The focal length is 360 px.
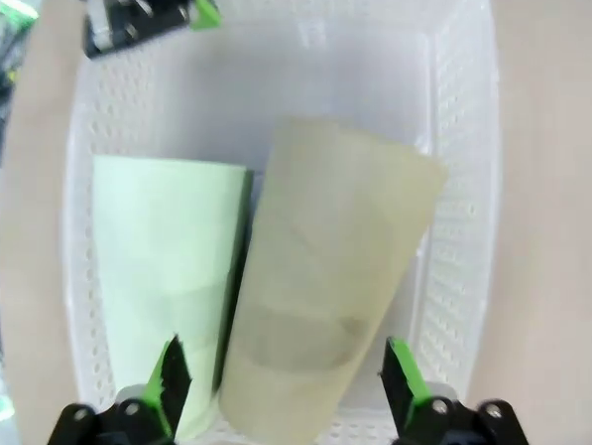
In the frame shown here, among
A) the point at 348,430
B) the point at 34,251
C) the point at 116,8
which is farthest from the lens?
the point at 34,251

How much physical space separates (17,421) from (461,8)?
546 millimetres

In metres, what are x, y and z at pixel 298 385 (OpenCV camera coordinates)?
(0.001, 0.073, 0.149)

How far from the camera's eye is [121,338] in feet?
0.505

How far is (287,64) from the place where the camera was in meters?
0.230

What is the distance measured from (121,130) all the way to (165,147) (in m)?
0.042

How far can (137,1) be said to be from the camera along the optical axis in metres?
0.128

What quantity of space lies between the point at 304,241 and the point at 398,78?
14.8cm

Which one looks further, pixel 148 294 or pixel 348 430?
pixel 348 430

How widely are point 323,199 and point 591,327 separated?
240 mm

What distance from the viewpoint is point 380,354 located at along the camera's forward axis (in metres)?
0.220

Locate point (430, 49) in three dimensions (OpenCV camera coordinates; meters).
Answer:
(0.092, -0.119, 0.215)

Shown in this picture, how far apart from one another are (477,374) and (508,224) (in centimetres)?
10.4

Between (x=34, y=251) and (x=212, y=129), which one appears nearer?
(x=212, y=129)

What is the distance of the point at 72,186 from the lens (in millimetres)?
167

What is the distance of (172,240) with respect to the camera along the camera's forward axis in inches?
5.68

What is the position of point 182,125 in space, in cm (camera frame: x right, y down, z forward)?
(-8.0, -6.9, 24.1)

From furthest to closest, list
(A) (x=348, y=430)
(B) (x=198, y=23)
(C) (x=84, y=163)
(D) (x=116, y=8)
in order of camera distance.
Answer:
1. (A) (x=348, y=430)
2. (B) (x=198, y=23)
3. (C) (x=84, y=163)
4. (D) (x=116, y=8)

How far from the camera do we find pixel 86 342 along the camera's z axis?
17.6cm

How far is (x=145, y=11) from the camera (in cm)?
13.4

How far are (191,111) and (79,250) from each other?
0.124 metres

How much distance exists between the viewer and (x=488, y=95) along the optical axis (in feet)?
0.454

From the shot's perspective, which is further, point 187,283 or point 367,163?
point 187,283
